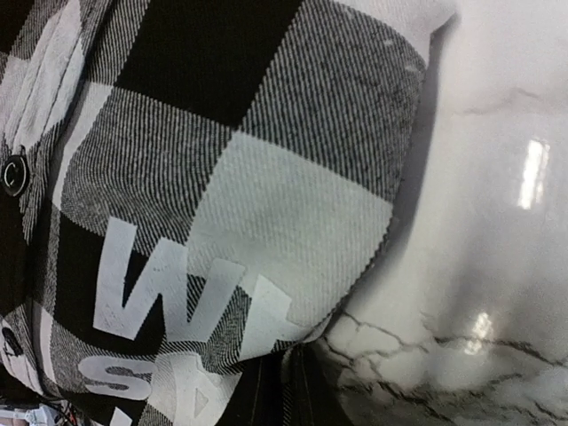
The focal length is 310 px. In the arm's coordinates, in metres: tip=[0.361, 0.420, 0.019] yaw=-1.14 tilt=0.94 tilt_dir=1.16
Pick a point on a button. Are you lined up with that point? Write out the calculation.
Button: pixel (14, 170)
Going straight down, the gripper lands at: (279, 365)
Offset right in the image ≈ -0.040 m
Offset up in the image ≈ 0.060 m
Image right, in the arm's axes = (cos(yaw), sin(yaw)) = (cos(-1.14), sin(-1.14)) = (0.418, -0.909)
Image up, in the arm's axes = (-sin(yaw), cos(yaw)) = (0.909, 0.418)
Move = offset right · image right + offset up · image up = -0.040 · (0.418, -0.909) + 0.060 · (0.909, 0.418) = (0.038, 0.061) m
Target = tip + move = (0.361, 0.420) + (0.038, 0.061) = (0.399, 0.481) m
Distance to move = √(0.038² + 0.061²) = 0.072 m
Lined up (within 0.02 m)? 0.072 ≥ 0.02, so no
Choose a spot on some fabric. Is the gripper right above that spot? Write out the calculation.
Fabric: pixel (211, 146)
Going straight down, the gripper lands at: (279, 365)
Offset right in the image ≈ 0.014 m (as if seen from straight overhead; perspective puts the point's pixel left of the landing spot)
Offset up in the image ≈ 0.061 m
Image right, in the arm's axes = (cos(yaw), sin(yaw)) = (cos(-1.14), sin(-1.14)) = (0.418, -0.909)
Image up, in the arm's axes = (-sin(yaw), cos(yaw)) = (0.909, 0.418)
Move = offset right · image right + offset up · image up = 0.014 · (0.418, -0.909) + 0.061 · (0.909, 0.418) = (0.061, 0.013) m
Target = tip + move = (0.361, 0.420) + (0.061, 0.013) = (0.422, 0.433) m
Distance to move = √(0.061² + 0.013²) = 0.062 m
Lined up (within 0.02 m)? 0.062 ≥ 0.02, so no
